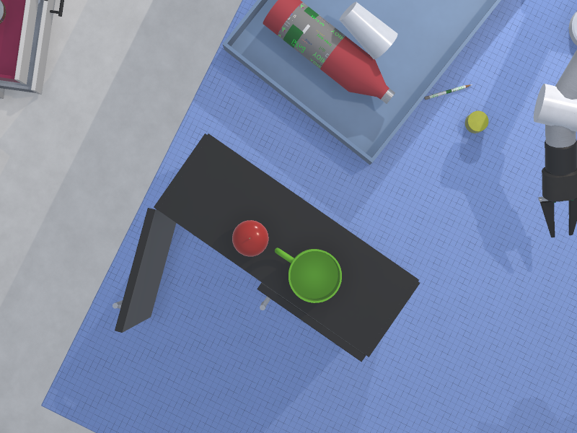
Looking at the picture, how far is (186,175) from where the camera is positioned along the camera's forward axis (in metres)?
2.099

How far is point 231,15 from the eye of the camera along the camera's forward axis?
3.432 meters

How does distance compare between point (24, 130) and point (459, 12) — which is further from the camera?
point (24, 130)

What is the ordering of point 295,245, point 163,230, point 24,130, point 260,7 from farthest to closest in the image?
point 24,130 > point 260,7 > point 163,230 > point 295,245

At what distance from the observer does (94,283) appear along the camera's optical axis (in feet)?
11.207

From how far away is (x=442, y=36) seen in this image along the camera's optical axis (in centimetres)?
254.2

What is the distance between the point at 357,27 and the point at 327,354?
0.694 metres

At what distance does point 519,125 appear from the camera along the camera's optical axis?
254.1 cm

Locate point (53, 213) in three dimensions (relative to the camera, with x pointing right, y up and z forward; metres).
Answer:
(-0.682, 0.009, 3.420)

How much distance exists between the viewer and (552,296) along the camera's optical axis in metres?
2.533

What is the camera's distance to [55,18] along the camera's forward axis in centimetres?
343.2

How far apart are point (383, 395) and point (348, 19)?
79.7 cm

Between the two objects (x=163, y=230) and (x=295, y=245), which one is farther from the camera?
(x=163, y=230)

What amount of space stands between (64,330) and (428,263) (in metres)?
1.311

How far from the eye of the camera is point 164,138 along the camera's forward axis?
342.5 cm

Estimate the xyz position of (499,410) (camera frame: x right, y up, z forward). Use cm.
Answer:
(45.2, -41.6, 252.8)

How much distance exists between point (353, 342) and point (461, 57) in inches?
30.24
